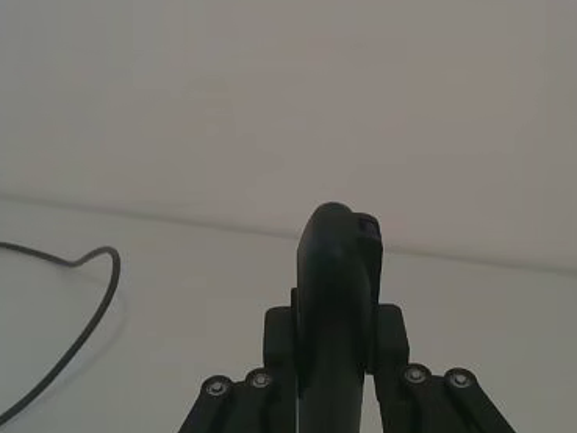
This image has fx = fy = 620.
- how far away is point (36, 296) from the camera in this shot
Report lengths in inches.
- about 16.8 in
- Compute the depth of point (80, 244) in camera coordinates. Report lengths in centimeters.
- about 49.9 cm
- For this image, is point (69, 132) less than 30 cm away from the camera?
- nope
